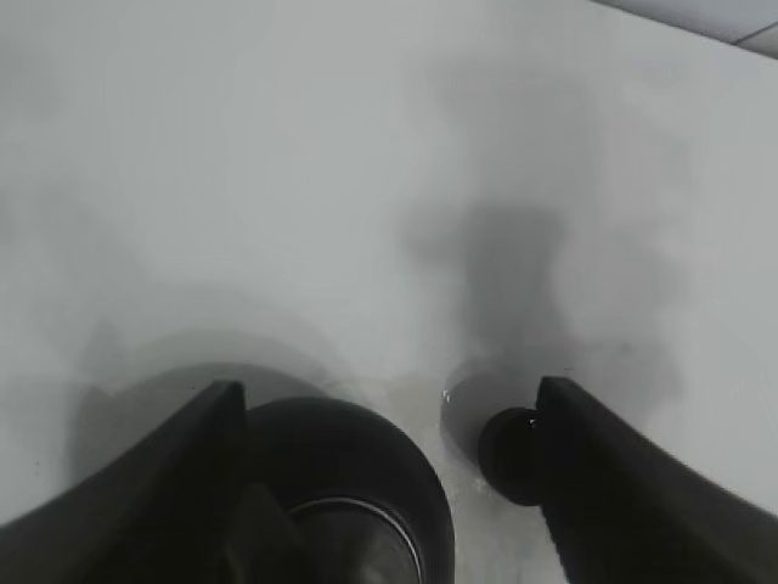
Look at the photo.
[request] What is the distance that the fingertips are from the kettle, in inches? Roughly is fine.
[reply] 6
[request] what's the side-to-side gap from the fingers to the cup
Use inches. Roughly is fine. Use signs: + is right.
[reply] 3
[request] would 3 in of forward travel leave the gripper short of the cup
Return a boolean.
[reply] true
